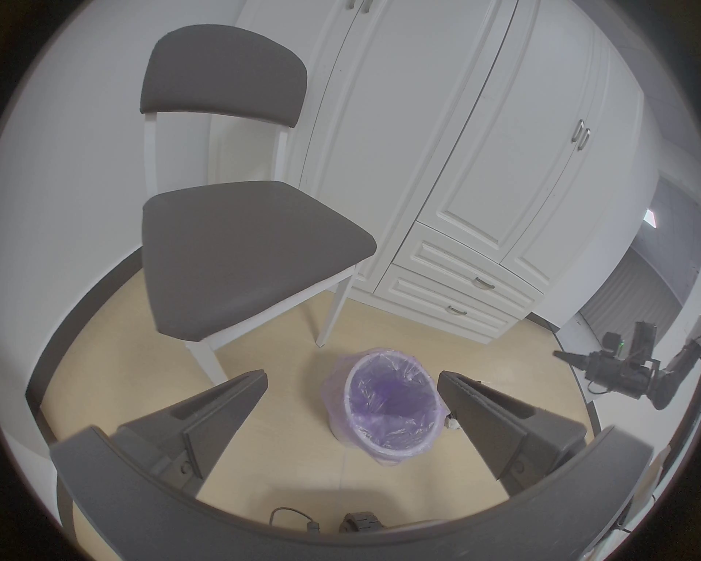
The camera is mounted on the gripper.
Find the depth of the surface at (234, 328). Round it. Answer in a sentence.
The distance from the camera to the surface at (234, 328) is 8in.
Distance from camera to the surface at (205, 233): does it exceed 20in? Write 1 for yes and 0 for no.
0
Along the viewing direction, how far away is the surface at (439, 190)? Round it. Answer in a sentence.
From the lens, the surface at (439, 190) is about 20in away.
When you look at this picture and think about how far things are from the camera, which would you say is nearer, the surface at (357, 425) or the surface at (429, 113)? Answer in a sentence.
Between the surface at (429, 113) and the surface at (357, 425), the nearer to the camera turns out to be the surface at (357, 425).
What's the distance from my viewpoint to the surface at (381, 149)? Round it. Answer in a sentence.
The estimated depth of the surface at (381, 149) from the camera is 19in.
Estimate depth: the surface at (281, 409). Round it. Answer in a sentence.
Measured from the camera, the surface at (281, 409) is 18in away.
